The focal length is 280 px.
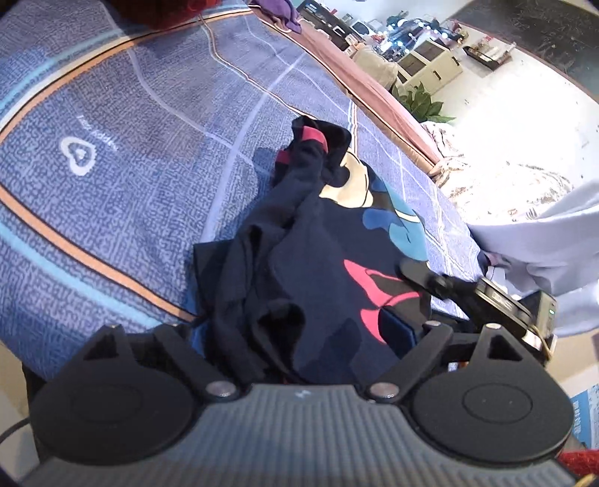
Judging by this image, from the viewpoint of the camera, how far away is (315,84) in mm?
484

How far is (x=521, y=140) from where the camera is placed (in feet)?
4.634

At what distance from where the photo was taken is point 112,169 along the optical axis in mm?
141

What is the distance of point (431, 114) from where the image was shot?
82.47 inches

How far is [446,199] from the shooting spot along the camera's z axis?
0.732 meters

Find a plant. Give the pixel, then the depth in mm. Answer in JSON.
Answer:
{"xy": [423, 100], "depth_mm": 2027}

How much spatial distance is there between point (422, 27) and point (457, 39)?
733 millimetres

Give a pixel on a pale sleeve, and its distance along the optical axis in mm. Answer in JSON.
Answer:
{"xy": [542, 247], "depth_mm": 572}

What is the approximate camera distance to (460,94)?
200.7cm

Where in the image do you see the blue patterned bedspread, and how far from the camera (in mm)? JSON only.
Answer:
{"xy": [112, 187], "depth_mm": 137}

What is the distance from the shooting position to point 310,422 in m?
0.051

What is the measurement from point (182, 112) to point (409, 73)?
2.794m

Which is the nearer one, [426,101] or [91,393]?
[91,393]

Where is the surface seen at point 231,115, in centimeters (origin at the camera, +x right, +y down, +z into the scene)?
(-7.3, -12.5, 25.4)

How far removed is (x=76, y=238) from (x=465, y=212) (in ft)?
4.057

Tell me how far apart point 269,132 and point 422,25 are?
3.909m

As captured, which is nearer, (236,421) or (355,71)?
(236,421)

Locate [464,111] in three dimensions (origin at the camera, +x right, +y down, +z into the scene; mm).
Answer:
(1370, -1098, 1913)

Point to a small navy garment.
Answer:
[321,247]

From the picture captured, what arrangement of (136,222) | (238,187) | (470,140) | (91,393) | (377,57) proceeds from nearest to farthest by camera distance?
(91,393) → (136,222) → (238,187) → (470,140) → (377,57)

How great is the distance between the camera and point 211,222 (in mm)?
178
